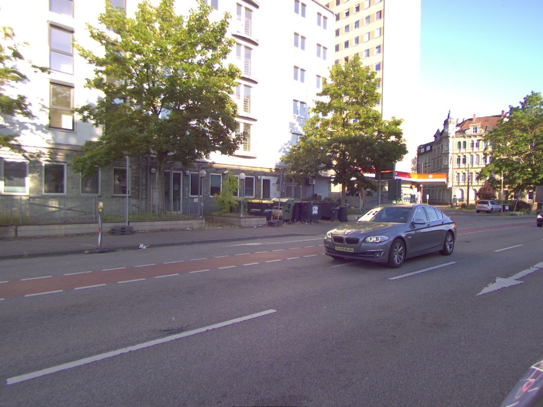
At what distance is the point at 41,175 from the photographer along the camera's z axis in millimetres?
16534

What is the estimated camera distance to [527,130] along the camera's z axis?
52901 millimetres

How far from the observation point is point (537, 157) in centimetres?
5317

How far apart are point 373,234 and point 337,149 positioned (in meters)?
15.9

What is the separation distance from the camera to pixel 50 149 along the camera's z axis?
16.7 metres

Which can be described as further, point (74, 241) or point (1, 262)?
point (74, 241)

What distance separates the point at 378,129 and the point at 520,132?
116 ft

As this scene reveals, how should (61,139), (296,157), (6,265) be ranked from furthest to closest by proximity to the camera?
(296,157), (61,139), (6,265)

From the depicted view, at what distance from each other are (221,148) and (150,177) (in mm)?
6898

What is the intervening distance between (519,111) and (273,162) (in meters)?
38.9

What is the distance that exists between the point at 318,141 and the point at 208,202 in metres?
8.53

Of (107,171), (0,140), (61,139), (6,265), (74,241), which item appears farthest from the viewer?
(107,171)

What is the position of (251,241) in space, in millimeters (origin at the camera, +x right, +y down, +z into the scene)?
(-758, 1398, 12820)

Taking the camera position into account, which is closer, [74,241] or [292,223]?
[74,241]

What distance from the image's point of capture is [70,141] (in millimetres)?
17350

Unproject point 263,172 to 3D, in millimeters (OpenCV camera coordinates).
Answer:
(-609, -2324, 26330)

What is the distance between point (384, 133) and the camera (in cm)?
2385

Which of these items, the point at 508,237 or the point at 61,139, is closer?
the point at 508,237

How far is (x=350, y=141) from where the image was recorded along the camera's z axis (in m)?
21.0

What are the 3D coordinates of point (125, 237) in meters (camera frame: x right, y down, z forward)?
(-5.40, 1.21, 12.51)

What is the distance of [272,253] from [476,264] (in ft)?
16.7

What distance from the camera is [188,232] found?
14.3 m

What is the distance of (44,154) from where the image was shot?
16.6 m
